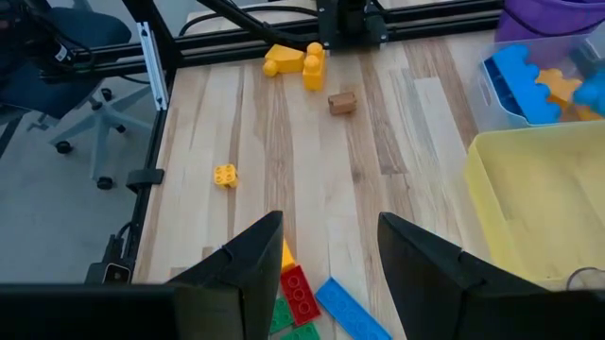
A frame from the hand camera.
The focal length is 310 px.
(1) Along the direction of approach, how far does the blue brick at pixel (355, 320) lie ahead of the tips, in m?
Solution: 0.177 m along the approach axis.
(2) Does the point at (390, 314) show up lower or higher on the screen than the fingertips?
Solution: The point at (390, 314) is lower in the image.
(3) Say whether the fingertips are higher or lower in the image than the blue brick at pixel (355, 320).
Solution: The fingertips are higher in the image.
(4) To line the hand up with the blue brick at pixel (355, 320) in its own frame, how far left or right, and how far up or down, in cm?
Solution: The gripper should go 5.1 cm right and 23.4 cm down.
